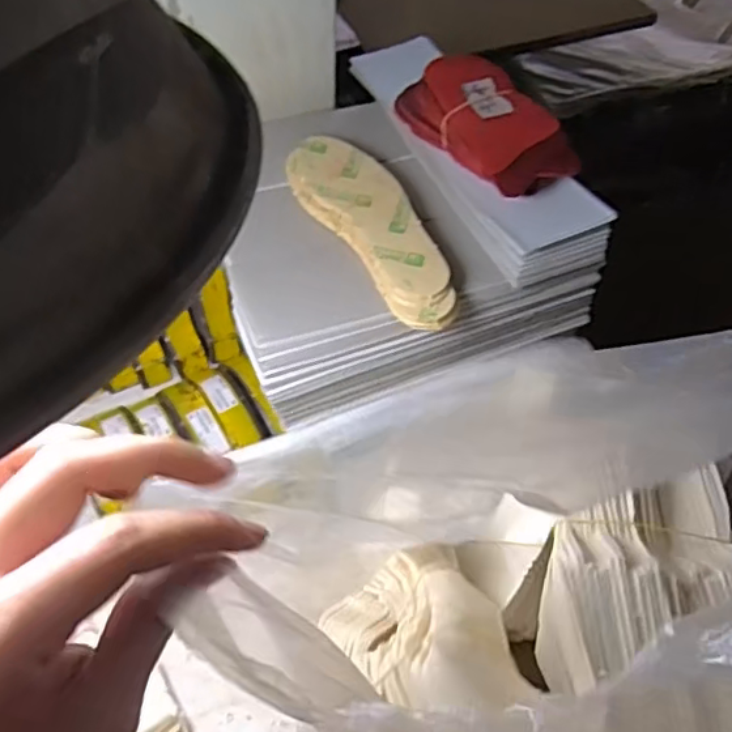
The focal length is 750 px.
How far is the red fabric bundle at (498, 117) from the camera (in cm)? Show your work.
Opposite edges: (425, 67), (553, 183)
Physical size ≈ 15.9 cm
Size in the image = √((553 - 425)² + (183 - 67)²) = 173 px
Distance = focal length × physical size / size in the image = 750 × 15.9 / 173 = 68.9 cm
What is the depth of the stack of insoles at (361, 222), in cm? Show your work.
Opposite edges: (302, 141), (453, 320)
Physical size ≈ 21.2 cm
Size in the image = √((453 - 302)² + (320 - 141)²) = 234 px
Distance = focal length × physical size / size in the image = 750 × 21.2 / 234 = 67.9 cm
